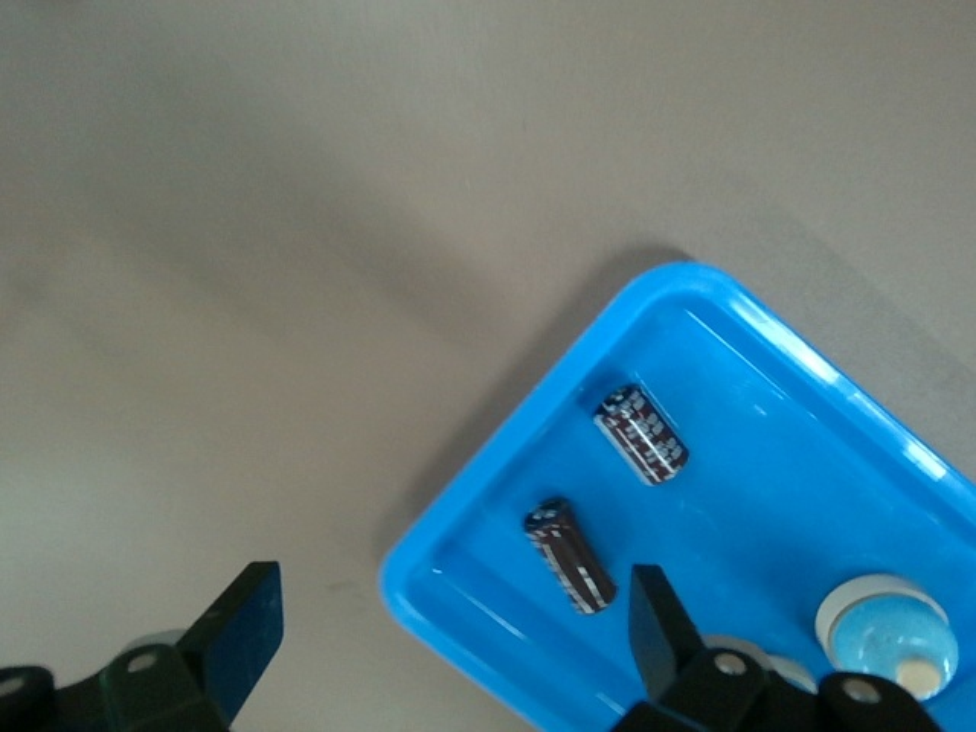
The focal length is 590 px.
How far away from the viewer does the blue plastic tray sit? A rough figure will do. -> 32 centimetres
